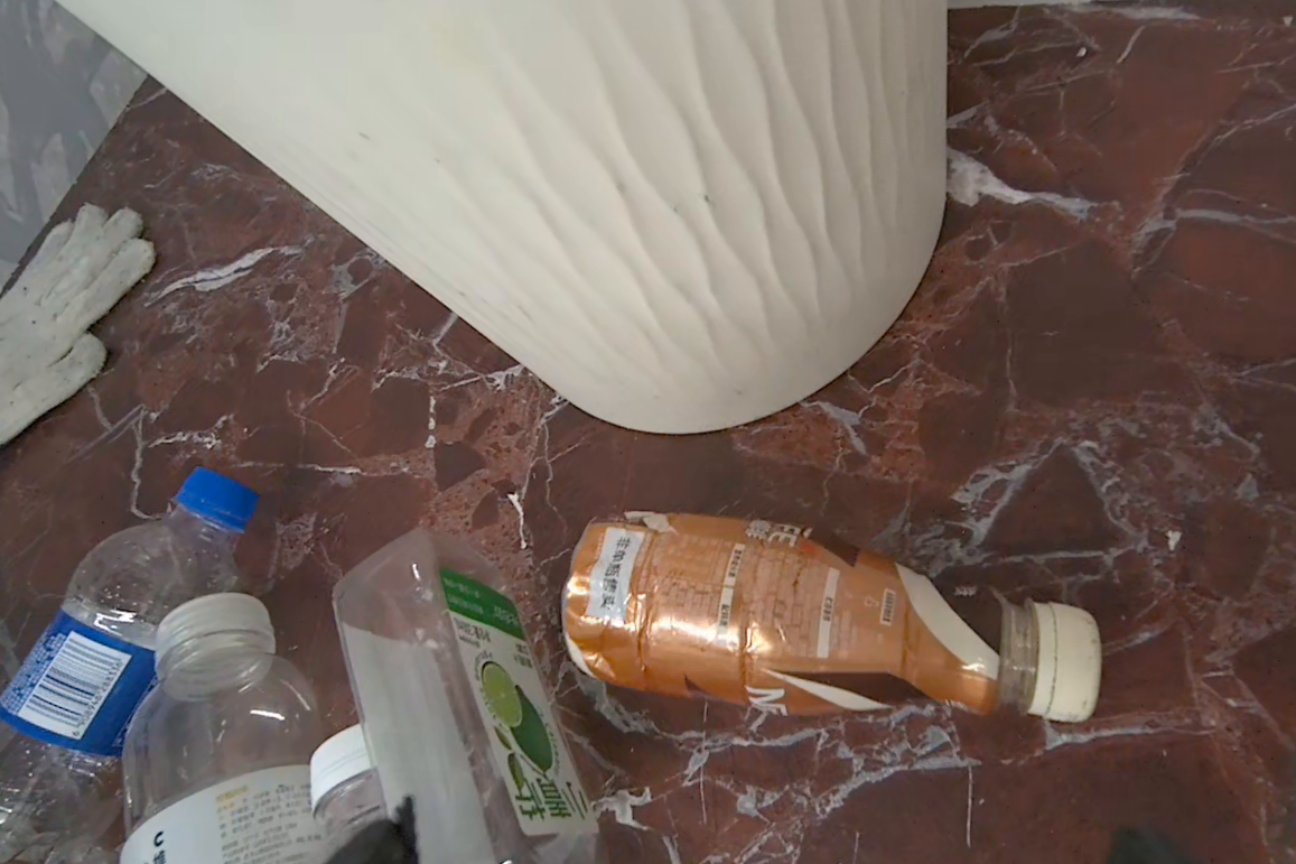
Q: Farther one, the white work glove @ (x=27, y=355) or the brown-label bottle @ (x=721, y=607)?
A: the white work glove
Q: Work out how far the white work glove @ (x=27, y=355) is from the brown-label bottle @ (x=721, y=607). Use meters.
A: approx. 0.53 meters
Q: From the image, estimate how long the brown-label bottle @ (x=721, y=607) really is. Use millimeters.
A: approx. 163 millimeters
